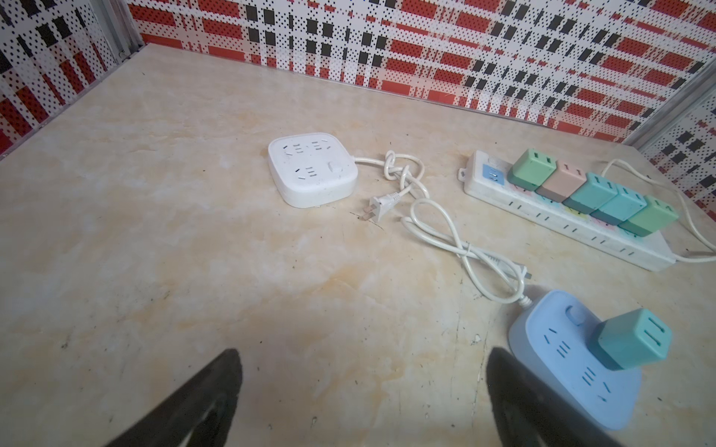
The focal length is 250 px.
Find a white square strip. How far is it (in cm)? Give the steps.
Position in the image: (311, 170)
Edge pixels: (273, 177), (355, 160)
Apparent span = √((355 - 273)² + (177 - 160)²) = 84 px
Real span ≈ 10.4 cm
Distance = focal length × real span / apparent span = 250 × 10.4 / 84 = 31.0 cm
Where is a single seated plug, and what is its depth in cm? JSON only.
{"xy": [631, 345], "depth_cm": 20.8}
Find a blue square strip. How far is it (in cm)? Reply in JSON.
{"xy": [573, 383], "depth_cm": 21.7}
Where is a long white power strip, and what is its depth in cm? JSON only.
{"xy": [561, 226], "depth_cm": 36.7}
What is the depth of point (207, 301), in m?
0.22
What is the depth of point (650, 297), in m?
0.34
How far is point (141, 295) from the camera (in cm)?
21.2
